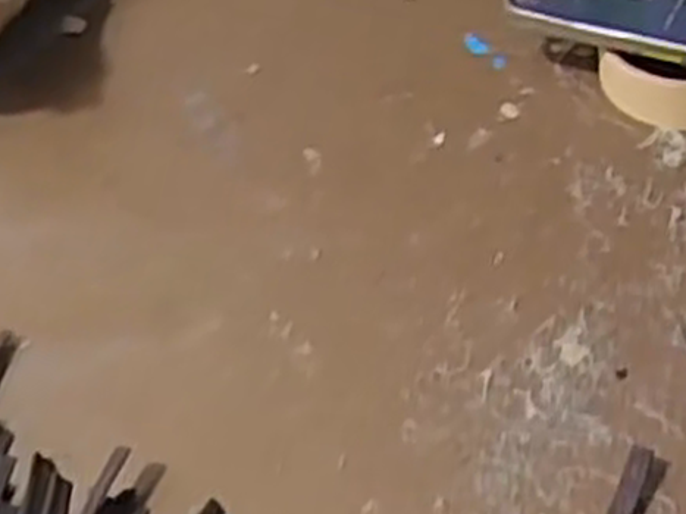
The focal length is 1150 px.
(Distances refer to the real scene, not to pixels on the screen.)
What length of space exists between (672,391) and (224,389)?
0.158m

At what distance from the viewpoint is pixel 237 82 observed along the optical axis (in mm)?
571

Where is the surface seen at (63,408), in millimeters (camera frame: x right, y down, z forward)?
(-99, 54, 435)

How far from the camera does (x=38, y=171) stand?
0.542 meters

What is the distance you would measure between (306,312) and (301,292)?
0.011m

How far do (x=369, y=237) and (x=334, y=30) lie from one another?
15.1 centimetres

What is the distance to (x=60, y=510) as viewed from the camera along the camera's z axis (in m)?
0.400

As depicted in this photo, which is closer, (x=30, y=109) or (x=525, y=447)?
(x=525, y=447)

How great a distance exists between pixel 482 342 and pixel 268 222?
4.54 inches

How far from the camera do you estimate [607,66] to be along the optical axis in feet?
1.605

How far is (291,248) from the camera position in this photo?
1.561 ft

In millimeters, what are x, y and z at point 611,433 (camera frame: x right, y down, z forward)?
(90, 59, 385)

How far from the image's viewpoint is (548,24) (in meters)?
0.498

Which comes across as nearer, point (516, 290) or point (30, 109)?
point (516, 290)

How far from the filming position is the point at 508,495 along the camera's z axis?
37.9 centimetres

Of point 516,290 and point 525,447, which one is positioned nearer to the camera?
point 525,447

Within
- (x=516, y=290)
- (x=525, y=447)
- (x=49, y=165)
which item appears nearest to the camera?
(x=525, y=447)

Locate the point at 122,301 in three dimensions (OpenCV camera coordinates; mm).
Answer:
(-86, 17, 474)

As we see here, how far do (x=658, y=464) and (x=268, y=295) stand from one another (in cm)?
16.5

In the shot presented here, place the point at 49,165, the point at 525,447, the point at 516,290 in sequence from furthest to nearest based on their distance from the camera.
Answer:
the point at 49,165, the point at 516,290, the point at 525,447

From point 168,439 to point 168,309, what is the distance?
6.6 centimetres

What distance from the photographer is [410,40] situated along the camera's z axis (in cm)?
56.0

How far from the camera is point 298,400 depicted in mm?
418
